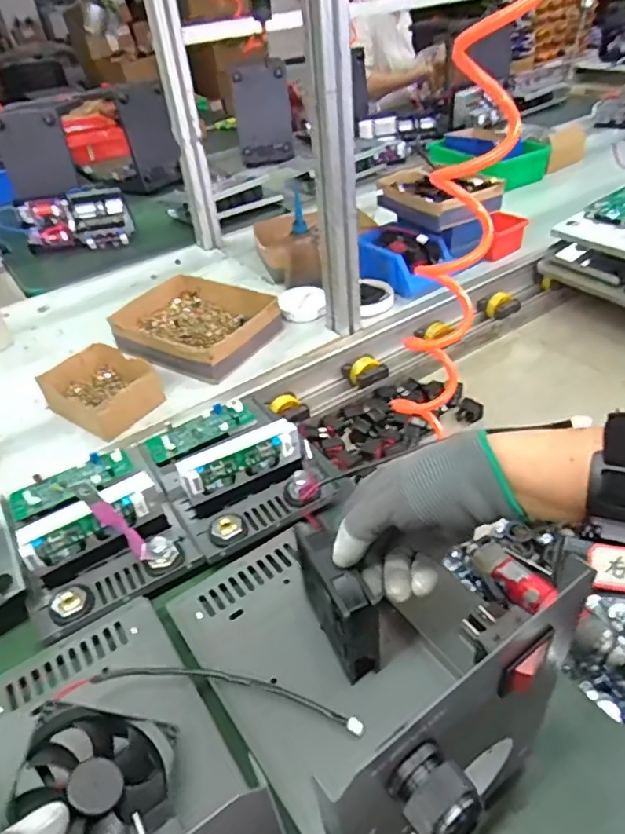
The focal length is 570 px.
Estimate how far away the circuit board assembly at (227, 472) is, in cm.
61.2
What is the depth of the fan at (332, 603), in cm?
43.5
